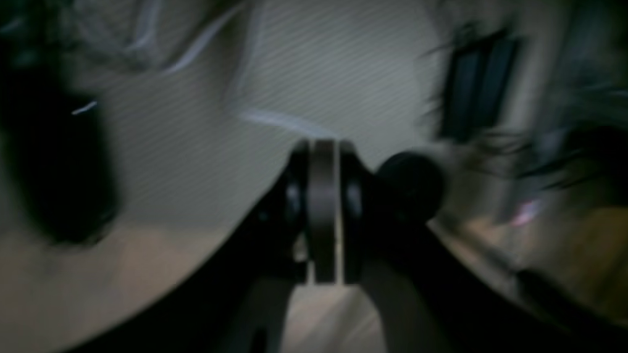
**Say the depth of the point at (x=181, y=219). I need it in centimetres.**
57.1 centimetres

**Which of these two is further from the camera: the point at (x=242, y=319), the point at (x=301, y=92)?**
The point at (x=301, y=92)

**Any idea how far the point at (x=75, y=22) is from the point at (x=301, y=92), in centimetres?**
30.2 centimetres

